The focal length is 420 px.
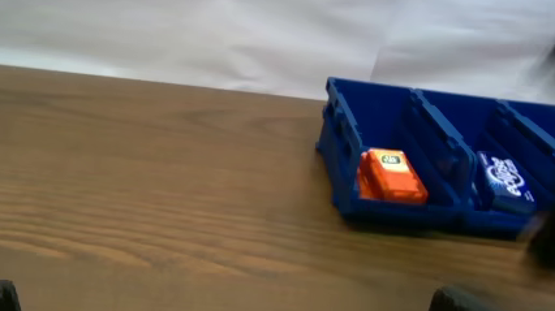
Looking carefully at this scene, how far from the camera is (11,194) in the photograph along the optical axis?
0.34 meters

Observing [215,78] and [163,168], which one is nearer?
[163,168]

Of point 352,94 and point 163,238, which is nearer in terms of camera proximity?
point 163,238

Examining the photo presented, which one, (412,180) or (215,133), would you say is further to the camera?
(215,133)

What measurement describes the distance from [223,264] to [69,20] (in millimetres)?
419

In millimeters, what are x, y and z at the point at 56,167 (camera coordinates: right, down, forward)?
(-214, 11, 384)

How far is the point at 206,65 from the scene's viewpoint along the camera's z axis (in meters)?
0.60

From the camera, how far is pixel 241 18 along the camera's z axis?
1.866ft

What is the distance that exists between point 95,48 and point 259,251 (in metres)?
0.40

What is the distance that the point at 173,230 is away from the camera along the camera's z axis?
347mm

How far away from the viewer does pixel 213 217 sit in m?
0.37

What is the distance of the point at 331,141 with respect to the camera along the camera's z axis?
0.45m

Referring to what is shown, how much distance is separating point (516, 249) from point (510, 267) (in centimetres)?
3.1

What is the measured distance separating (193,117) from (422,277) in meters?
0.31

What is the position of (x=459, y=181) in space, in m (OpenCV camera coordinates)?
(0.155, 0.023, 0.391)

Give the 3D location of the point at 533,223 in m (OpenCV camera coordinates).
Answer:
(0.225, 0.060, 0.412)

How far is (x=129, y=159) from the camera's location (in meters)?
0.42

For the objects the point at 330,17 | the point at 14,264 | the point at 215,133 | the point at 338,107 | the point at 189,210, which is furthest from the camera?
the point at 330,17

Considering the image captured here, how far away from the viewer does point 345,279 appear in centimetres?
34.2

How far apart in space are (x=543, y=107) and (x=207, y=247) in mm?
426

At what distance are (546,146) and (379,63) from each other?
0.26 meters

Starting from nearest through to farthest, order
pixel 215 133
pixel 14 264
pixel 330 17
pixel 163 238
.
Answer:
pixel 14 264, pixel 163 238, pixel 215 133, pixel 330 17

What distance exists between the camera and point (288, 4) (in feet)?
1.86
